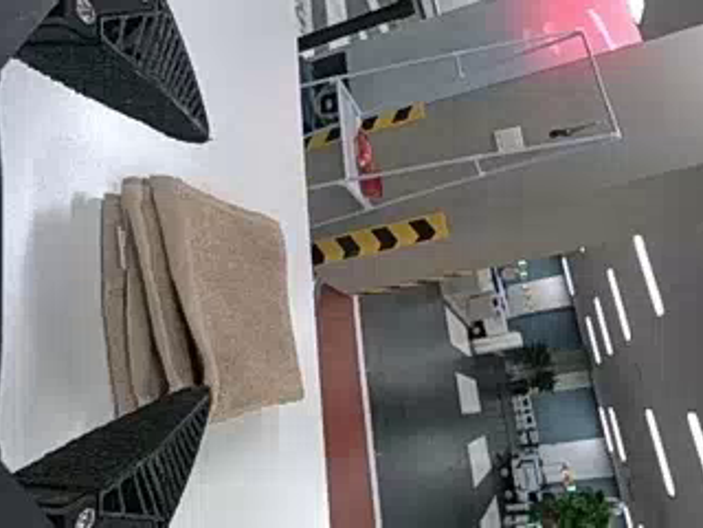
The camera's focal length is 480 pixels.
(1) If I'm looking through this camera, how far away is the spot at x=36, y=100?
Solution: 1.1 ft
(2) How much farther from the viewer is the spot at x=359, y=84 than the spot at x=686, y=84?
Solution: 2.2 ft
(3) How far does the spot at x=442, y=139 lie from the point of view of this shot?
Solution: 7.6 ft
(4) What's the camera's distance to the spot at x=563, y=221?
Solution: 7.3 ft
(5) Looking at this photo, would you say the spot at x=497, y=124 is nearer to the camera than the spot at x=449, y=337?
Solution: Yes
